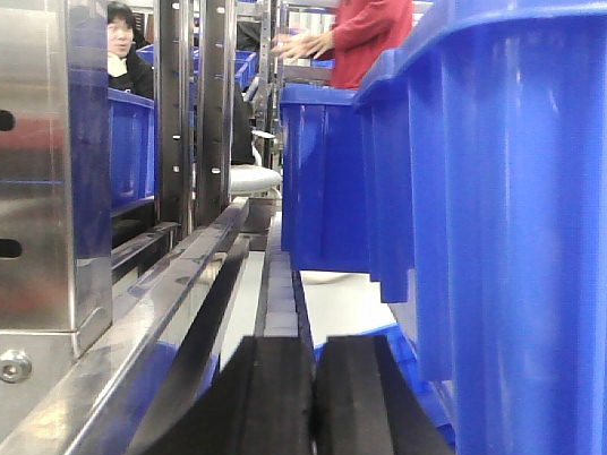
With the blue bin @ (544, 248) set to zero depth, the point at (156, 66) sits at 66.6 centimeters.
Taking the point at (591, 326) as the reference, the point at (430, 187) is farther away by 6.8 centimeters.
The picture puts the point at (541, 368) at a depth of 17.9 centimeters.
Looking at the point at (410, 432) and the point at (208, 82), the one further back is the point at (208, 82).
A string stretched from the point at (541, 368) to the blue bin @ (544, 248) would measure 3.9 centimeters.
Along the camera's viewing axis, the point at (11, 66) is 20.3 centimeters out.
The distance from the point at (208, 82) to the point at (156, 66) is 10.2 centimeters.
